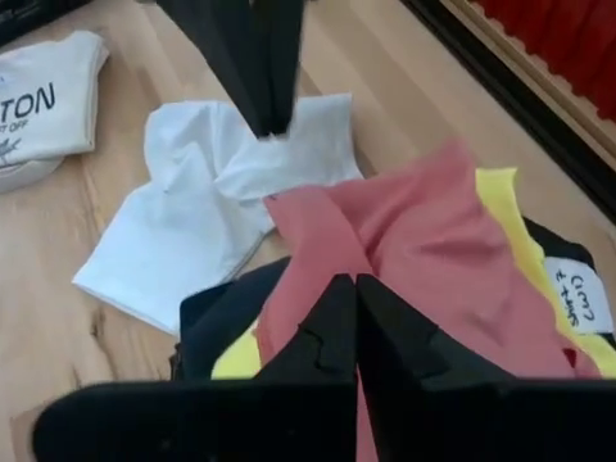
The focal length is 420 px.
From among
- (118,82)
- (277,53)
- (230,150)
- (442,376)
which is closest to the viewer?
(442,376)

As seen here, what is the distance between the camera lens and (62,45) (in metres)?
0.495

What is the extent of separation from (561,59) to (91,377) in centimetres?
51.4

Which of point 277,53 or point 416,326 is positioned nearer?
point 416,326

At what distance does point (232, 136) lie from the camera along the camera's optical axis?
0.386 meters

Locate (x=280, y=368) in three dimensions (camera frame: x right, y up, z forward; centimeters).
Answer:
(-0.4, -2.0, 6.2)

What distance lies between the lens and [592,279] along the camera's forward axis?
203 millimetres

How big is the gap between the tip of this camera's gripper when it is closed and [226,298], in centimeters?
16.7

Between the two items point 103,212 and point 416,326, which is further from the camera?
point 103,212

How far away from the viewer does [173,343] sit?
36.8cm

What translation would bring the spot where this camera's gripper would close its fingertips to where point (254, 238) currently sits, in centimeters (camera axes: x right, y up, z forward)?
(-6.3, 1.1, 28.0)

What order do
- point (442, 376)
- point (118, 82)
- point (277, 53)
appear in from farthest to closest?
point (118, 82) > point (277, 53) > point (442, 376)

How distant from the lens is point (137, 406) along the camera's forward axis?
0.035 m

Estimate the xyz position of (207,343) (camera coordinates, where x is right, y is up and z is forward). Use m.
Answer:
(-0.061, -0.068, 0.255)

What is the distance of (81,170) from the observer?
0.463 meters

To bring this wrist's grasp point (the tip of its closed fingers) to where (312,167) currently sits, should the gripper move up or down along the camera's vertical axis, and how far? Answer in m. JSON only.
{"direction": "up", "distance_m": 0.074}

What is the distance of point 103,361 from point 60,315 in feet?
0.225

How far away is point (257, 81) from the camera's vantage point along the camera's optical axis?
111 millimetres

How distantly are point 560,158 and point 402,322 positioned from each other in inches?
14.49

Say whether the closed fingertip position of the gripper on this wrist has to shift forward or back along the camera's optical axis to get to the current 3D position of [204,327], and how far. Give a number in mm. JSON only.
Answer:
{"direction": "forward", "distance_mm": 149}

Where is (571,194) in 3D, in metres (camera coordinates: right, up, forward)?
(0.232, 0.032, 0.356)

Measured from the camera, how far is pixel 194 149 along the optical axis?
1.295 ft

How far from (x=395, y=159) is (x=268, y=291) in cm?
21.0

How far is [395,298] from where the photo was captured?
89 mm

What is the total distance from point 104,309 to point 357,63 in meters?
0.361

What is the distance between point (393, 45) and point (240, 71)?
0.397 metres
